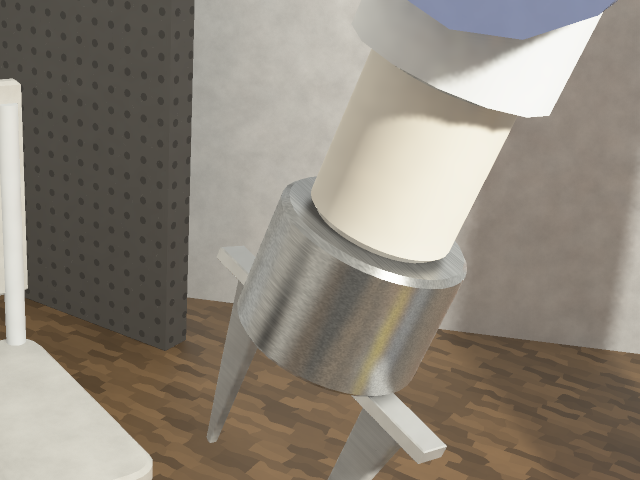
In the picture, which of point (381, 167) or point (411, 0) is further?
point (381, 167)

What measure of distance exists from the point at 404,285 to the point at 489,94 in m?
0.071

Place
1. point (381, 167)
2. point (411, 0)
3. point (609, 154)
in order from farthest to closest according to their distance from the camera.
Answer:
point (609, 154) > point (381, 167) > point (411, 0)

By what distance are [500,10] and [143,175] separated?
217.5 cm

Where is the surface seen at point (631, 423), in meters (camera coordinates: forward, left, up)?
(2.366, -0.706, -0.416)

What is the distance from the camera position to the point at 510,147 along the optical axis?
2.569 meters

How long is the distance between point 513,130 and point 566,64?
7.445 feet

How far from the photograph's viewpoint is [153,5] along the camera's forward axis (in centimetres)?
226.5

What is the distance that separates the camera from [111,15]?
2337 millimetres

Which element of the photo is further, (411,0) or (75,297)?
(75,297)

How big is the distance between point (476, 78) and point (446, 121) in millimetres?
21

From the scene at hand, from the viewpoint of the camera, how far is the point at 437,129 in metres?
0.334

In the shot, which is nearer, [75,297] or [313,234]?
[313,234]

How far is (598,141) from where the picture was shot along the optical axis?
8.309 ft

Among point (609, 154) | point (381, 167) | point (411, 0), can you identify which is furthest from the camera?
point (609, 154)

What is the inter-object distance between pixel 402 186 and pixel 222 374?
0.141 m

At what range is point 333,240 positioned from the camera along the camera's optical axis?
1.162ft

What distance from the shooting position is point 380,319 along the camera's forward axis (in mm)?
356

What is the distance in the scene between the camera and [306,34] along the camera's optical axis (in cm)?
254.7

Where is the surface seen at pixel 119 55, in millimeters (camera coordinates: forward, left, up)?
(2356, 452, 416)

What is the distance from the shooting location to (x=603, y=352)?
8.857 ft

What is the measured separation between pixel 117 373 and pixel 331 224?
7.011 ft

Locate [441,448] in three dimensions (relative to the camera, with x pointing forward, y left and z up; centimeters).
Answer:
(36.8, -4.3, -7.3)
